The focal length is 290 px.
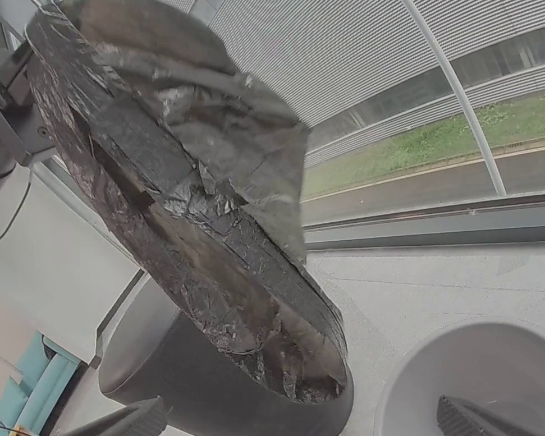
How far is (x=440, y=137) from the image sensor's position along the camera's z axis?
572 mm

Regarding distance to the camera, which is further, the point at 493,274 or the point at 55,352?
the point at 55,352

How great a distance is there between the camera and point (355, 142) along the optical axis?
72.9 centimetres

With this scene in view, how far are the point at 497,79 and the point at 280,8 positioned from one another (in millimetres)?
449

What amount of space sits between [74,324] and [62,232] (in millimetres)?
1143

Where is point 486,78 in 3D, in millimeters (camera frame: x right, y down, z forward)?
(376, -264, 425)

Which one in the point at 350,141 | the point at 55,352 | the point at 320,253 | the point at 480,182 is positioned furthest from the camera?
the point at 55,352

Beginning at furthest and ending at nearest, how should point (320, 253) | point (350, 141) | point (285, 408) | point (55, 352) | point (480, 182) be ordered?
point (55, 352)
point (320, 253)
point (350, 141)
point (480, 182)
point (285, 408)

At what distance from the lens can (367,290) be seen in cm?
76.3

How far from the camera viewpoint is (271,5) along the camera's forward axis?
0.565 m

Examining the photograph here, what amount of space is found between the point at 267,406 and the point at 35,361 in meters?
3.991

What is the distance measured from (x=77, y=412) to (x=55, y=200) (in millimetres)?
2491

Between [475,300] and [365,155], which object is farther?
[365,155]

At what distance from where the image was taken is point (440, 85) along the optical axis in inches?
19.39

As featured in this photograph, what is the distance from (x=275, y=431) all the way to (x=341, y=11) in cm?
78.1

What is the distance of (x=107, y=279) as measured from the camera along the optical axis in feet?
11.519

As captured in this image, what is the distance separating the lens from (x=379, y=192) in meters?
0.814

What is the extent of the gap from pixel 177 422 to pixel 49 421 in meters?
3.869

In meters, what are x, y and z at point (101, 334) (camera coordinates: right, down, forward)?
(-2.216, 1.411, 3.260)

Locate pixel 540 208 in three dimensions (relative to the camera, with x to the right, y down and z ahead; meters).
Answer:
(0.569, -0.040, 0.478)

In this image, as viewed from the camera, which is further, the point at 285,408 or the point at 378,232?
the point at 378,232

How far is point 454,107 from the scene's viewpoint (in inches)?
19.90

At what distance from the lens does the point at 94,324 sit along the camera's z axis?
10.642ft
